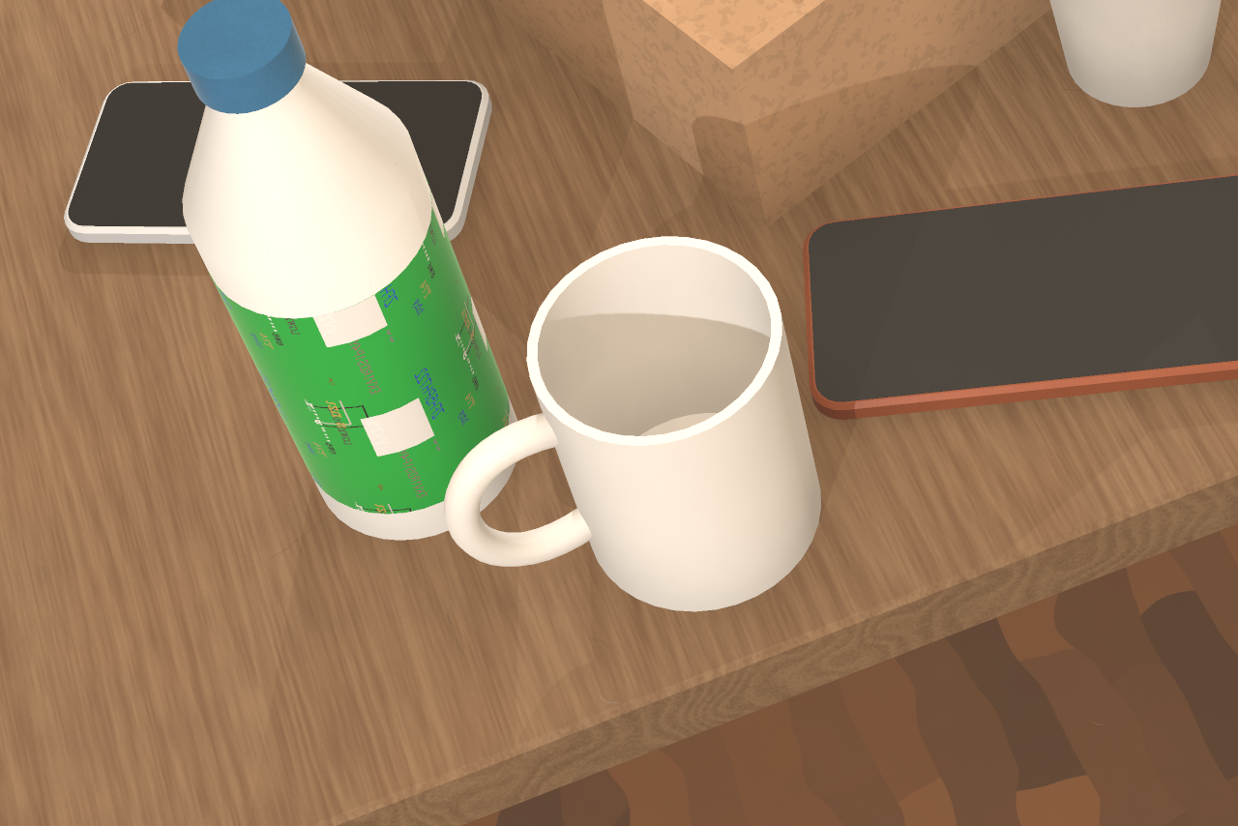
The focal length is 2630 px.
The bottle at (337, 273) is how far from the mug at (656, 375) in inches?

4.9 in.

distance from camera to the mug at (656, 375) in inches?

30.8 in.

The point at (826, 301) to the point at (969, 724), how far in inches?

35.4 in.

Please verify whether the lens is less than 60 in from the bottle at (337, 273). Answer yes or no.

Yes.

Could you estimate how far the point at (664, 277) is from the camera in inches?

29.3 in.

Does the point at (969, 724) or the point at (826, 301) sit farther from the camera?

The point at (969, 724).

